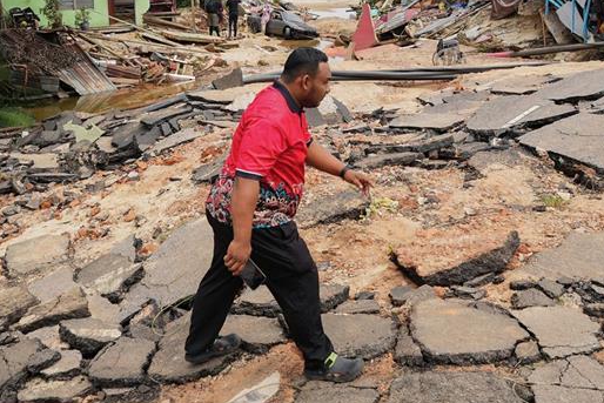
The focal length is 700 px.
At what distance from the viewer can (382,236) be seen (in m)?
4.76

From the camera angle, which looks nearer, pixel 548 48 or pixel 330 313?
pixel 330 313

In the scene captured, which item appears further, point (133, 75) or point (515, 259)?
point (133, 75)

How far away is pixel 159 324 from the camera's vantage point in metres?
4.28

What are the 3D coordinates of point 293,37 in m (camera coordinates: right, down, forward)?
(-0.24, -5.53, 23.64)

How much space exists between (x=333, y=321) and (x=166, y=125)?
5519 mm

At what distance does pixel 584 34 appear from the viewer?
46.3 ft

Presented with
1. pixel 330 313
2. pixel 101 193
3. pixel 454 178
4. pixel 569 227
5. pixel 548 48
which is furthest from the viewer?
pixel 548 48

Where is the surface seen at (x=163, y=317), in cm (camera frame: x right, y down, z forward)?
(-81, 69, 435)

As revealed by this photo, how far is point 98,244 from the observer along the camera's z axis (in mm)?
5989

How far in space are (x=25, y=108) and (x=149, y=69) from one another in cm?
369

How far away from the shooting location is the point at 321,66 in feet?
9.53

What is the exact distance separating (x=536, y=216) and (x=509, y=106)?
250 cm

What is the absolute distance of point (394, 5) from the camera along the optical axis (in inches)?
994

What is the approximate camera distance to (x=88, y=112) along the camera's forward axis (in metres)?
12.6

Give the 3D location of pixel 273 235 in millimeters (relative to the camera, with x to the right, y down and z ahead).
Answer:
(-112, 141, 2983)

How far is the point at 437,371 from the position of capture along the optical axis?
3223 mm

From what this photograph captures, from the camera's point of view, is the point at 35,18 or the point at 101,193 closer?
the point at 101,193

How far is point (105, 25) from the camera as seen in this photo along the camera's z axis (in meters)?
19.7

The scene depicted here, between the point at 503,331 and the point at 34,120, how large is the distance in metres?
9.97

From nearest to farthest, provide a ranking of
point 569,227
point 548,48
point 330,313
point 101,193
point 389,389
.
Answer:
point 389,389, point 330,313, point 569,227, point 101,193, point 548,48

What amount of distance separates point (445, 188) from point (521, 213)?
73 cm

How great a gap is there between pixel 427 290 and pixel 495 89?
5082 millimetres
